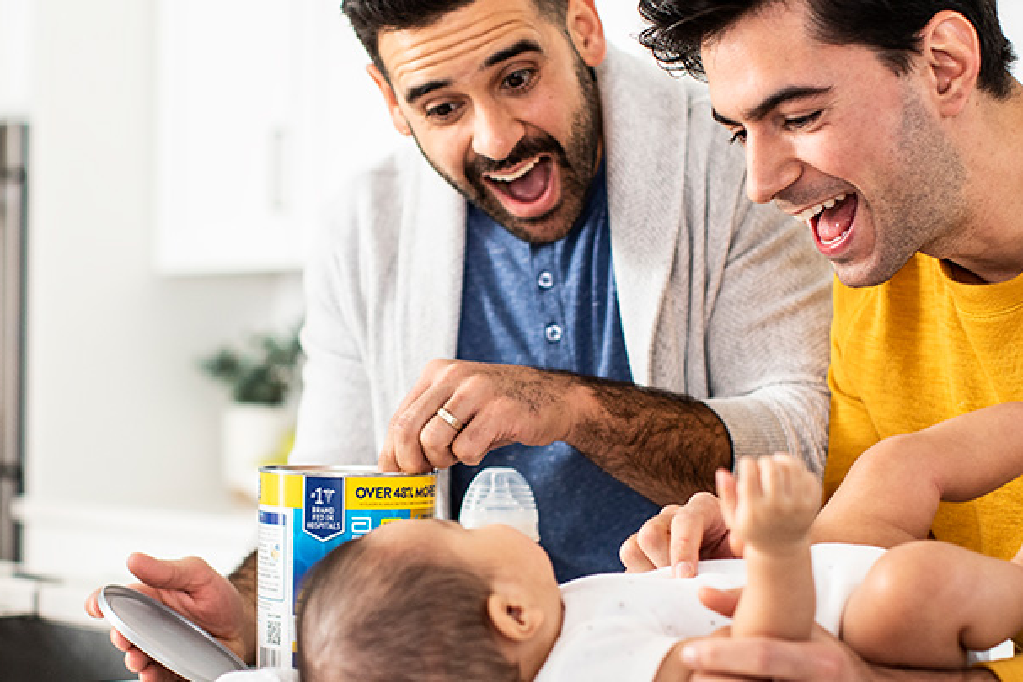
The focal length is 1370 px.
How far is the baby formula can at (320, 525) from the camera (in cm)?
92.3
